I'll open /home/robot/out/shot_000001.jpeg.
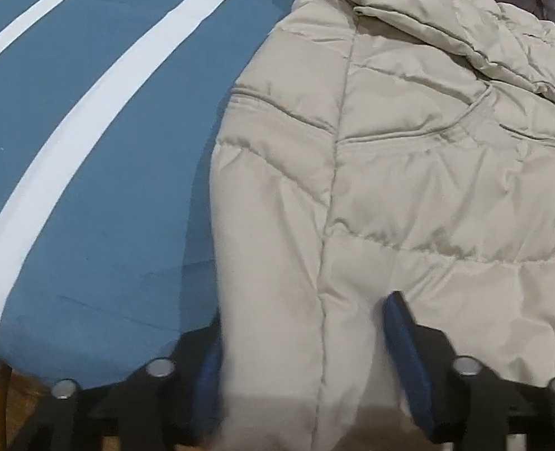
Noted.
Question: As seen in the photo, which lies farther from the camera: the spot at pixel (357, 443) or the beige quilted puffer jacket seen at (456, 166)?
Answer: the beige quilted puffer jacket seen at (456, 166)

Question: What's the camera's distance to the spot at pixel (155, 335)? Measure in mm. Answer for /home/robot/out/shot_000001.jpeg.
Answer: 116 millimeters

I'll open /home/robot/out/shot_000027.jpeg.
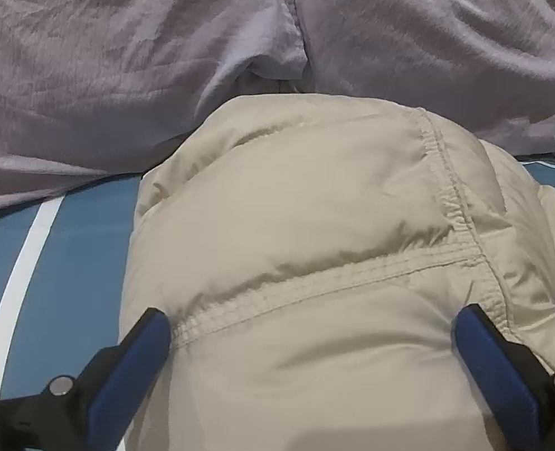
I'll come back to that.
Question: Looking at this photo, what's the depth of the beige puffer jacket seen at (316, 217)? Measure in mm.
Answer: 116 millimeters

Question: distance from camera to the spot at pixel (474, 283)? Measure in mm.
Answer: 106 millimeters

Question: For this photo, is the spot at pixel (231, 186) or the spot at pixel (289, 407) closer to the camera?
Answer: the spot at pixel (289, 407)

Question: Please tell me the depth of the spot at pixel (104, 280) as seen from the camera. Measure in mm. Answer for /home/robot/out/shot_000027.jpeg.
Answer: 234 millimeters

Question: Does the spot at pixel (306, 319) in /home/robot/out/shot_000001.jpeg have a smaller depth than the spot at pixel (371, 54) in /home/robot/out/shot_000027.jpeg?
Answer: yes

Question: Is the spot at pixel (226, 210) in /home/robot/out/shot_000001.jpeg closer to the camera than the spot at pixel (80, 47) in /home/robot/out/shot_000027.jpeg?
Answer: yes

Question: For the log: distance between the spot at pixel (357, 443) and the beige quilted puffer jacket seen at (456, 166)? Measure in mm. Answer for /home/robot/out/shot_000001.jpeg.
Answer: 125 millimeters

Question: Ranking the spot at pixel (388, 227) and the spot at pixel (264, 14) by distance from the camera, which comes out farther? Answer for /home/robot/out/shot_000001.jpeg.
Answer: the spot at pixel (264, 14)

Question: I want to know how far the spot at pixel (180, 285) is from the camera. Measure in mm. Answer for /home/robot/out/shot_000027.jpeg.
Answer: 120 millimeters

